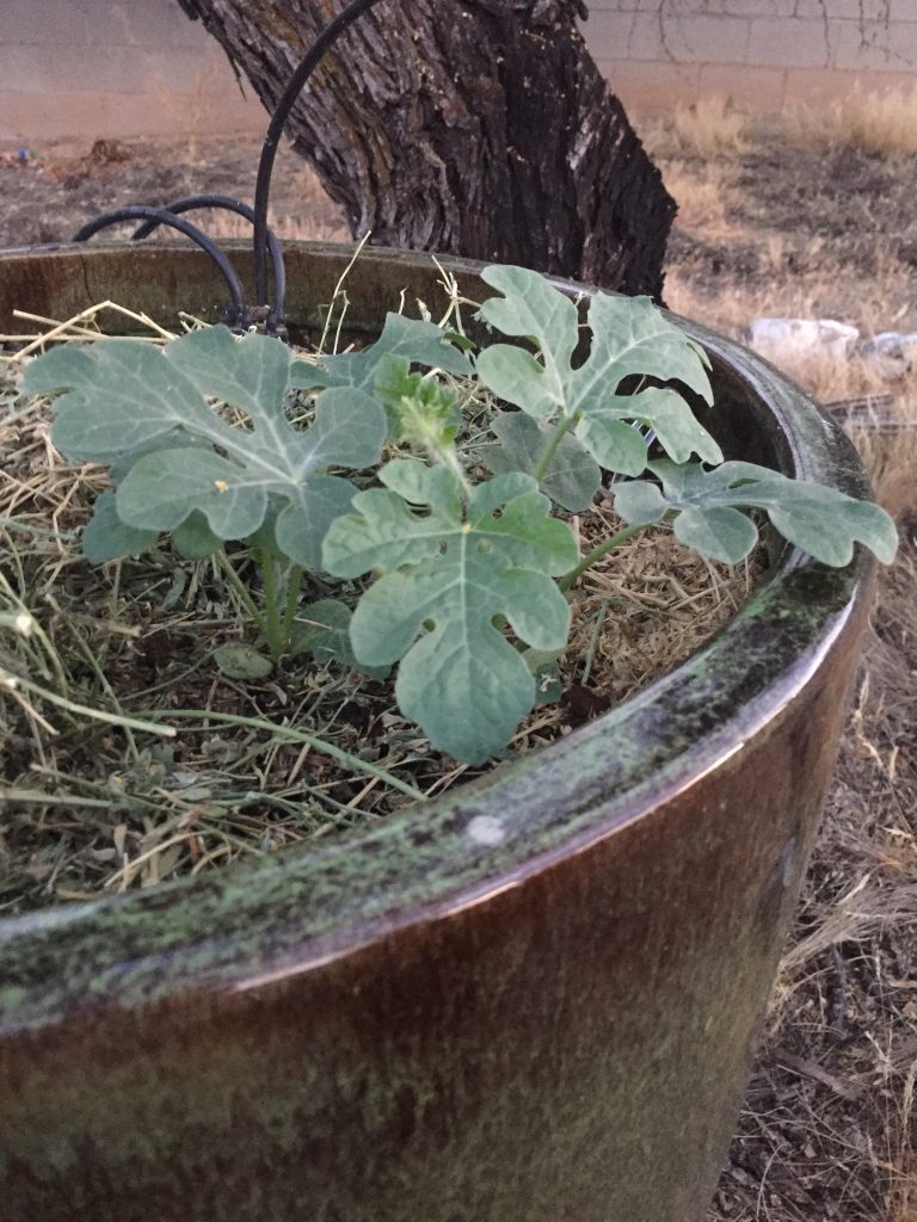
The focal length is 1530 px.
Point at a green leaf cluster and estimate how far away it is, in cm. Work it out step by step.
Position in the image: (426, 488)
Opposite edges: (54, 439), (892, 524)
Size in the image = sqrt((892 - 54)^2 + (524 - 439)^2) = 842 px
Actual size: about 33.9 cm
Distance = focal length * actual size / size in the image = 1530 * 33.9 / 842 = 61.6 cm
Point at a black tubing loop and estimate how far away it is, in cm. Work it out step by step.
Position in the image: (188, 232)
Opposite edges: (112, 209), (244, 290)
Size in the image = sqrt((244 - 112)^2 + (290 - 209)^2) = 155 px
Actual size: about 8.9 cm
Distance = focal length * actual size / size in the image = 1530 * 8.9 / 155 = 87.9 cm
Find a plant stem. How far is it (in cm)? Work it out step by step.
Position in the image: (270, 606)
Opposite edges: (263, 553), (276, 660)
Size in the image = sqrt((276 - 263)^2 + (660 - 553)^2) = 108 px
Actual size: about 4.6 cm
Distance = focal length * actual size / size in the image = 1530 * 4.6 / 108 = 65.2 cm
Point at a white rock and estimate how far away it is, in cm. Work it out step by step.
Position in the image: (802, 338)
Opposite edges: (749, 335), (859, 339)
Size in the image = sqrt((859 - 749)^2 + (339 - 335)^2) = 110 px
Actual size: about 17.8 cm
Distance = focal length * actual size / size in the image = 1530 * 17.8 / 110 = 247.6 cm
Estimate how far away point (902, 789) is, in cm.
138.0
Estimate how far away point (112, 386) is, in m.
0.608
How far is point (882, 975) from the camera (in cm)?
120.0
